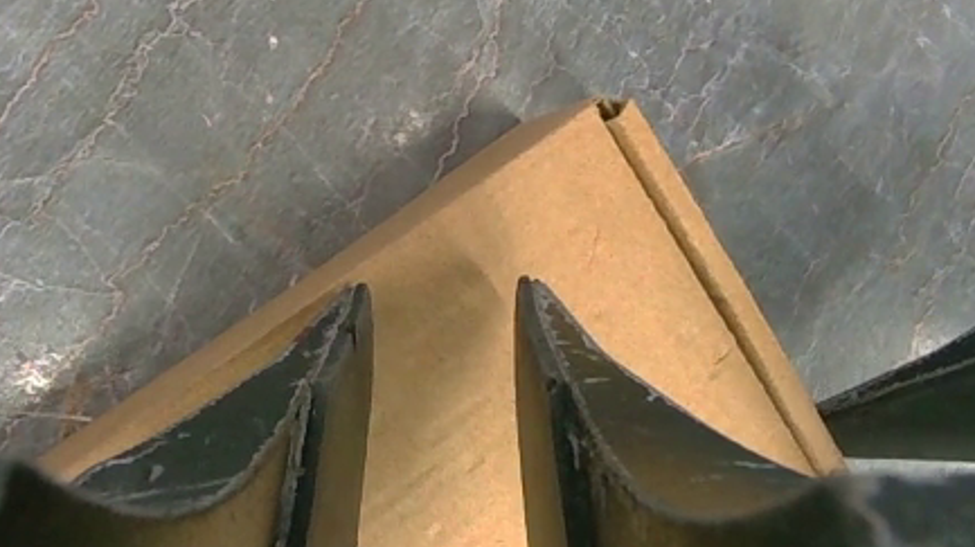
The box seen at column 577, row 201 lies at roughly 6.5 in from the camera.
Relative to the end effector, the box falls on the right.
